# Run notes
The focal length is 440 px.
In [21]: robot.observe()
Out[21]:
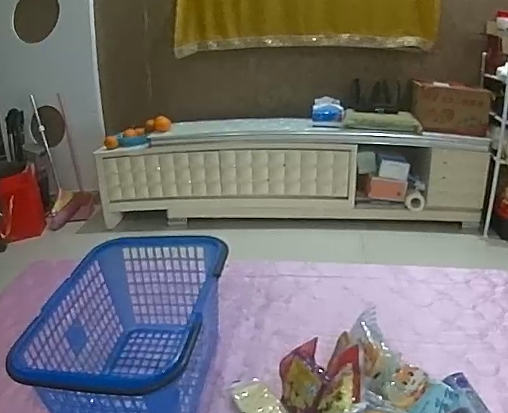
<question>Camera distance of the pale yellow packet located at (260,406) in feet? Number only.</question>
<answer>1.4</answer>
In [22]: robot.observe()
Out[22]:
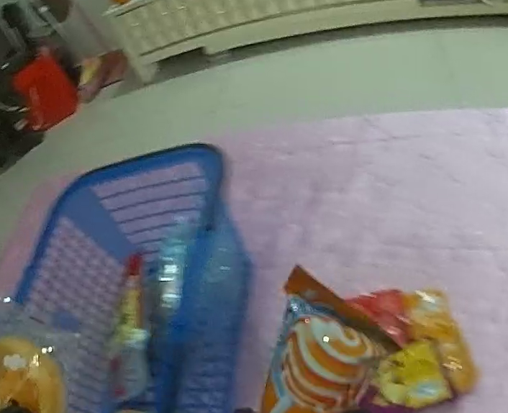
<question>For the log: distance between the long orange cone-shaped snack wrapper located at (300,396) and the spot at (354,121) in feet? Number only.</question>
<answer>1.5</answer>
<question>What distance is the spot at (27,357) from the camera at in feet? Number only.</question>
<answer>0.4</answer>
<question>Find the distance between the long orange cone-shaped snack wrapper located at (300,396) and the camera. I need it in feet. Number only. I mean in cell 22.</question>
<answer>0.3</answer>
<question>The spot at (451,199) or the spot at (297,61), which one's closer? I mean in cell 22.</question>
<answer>spot at (451,199)</answer>
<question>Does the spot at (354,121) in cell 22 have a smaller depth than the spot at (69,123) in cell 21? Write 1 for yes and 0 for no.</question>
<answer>1</answer>
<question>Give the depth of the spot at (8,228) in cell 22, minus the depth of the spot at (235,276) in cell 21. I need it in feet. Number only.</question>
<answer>2.8</answer>
